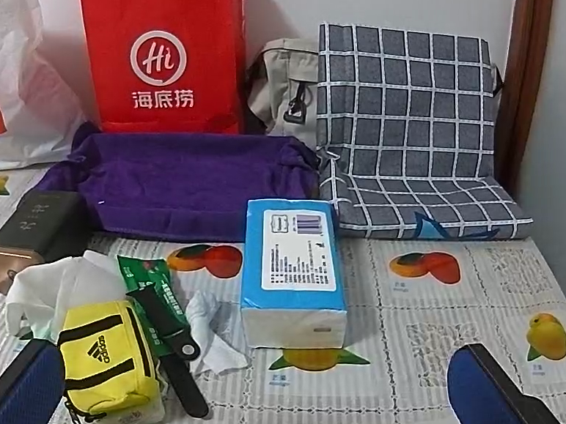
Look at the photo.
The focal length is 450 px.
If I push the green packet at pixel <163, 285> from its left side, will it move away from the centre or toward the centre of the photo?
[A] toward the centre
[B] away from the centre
[A]
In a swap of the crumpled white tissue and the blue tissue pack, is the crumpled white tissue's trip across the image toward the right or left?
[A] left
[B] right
[B]
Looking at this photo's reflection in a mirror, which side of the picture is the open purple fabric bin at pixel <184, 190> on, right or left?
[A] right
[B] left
[A]
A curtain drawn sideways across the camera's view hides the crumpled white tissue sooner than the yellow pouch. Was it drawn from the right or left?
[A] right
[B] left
[A]
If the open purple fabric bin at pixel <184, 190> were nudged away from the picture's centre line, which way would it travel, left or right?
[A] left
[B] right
[A]
